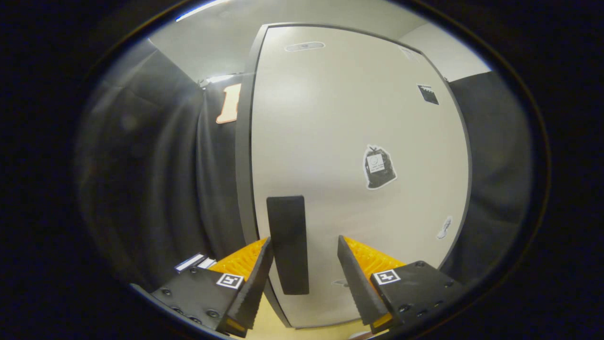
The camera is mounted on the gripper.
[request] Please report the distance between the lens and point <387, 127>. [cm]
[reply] 15.7 cm
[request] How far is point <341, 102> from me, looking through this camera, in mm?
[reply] 157 mm
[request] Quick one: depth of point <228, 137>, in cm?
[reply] 82.7 cm
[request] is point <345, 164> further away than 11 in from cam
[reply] no
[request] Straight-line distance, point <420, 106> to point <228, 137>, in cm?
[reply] 90.3 cm
